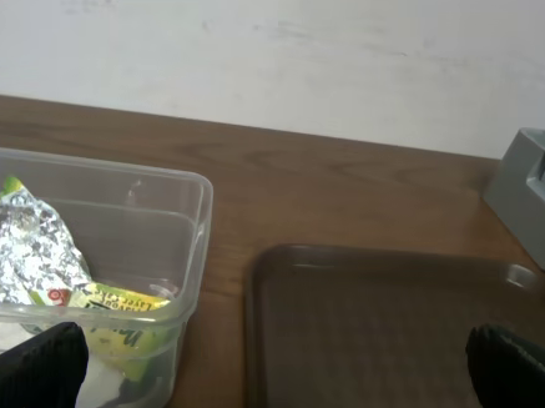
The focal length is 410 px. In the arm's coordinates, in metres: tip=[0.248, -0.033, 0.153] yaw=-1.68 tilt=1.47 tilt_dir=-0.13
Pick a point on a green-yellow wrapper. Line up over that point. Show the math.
Green-yellow wrapper: pixel (43, 265)
Spot straight below the gripper: below the picture
Gap right in the picture: about -0.129 m
Gap up in the picture: about 0.128 m
Picture right, in the arm's axes = (cos(yaw), sin(yaw)) = (cos(-1.68), sin(-1.68)) = (-0.109, -0.994)
Picture up, in the arm's axes = (-sin(yaw), cos(yaw)) = (0.994, -0.109)
Move = gap right * picture right + gap up * picture up = -0.129 * (-0.109, -0.994) + 0.128 * (0.994, -0.109) = (0.141, 0.114) m
Target = tip + move = (0.248, -0.033) + (0.141, 0.114) = (0.389, 0.081) m
Length of the move = sqrt(0.141^2 + 0.114^2) = 0.181 m
Lined up to begin with (within 0.02 m)? 0.181 >= 0.02, so no
